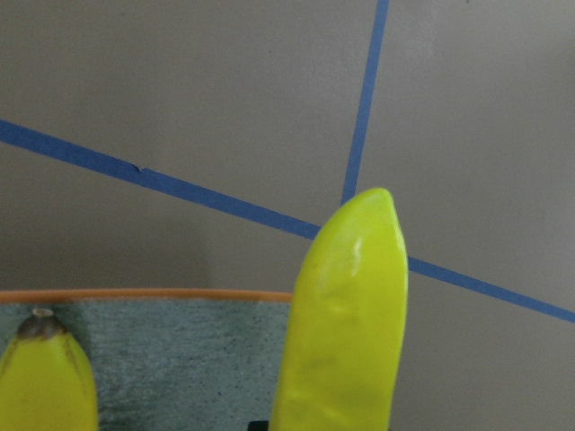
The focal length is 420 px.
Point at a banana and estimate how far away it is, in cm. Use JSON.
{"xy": [346, 325], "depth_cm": 12.9}
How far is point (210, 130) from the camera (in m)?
0.245
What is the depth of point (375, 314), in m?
0.130
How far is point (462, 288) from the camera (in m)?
0.333
